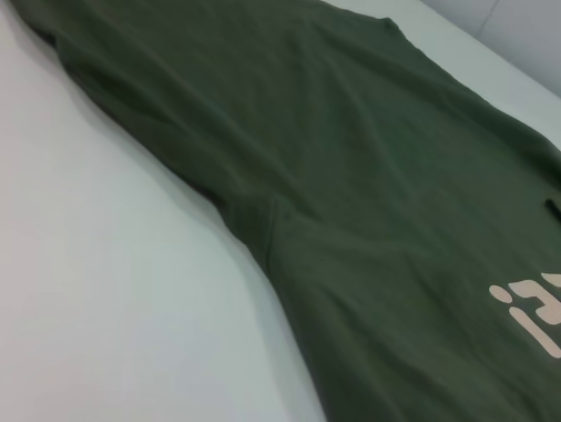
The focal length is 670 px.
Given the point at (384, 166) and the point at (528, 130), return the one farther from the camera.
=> The point at (528, 130).
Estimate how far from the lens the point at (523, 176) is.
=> 57.4 cm.
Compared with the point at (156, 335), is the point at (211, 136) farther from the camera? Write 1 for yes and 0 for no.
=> 1
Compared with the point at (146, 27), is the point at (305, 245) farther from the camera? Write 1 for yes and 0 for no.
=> 0
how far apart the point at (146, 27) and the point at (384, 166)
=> 19.7 cm.
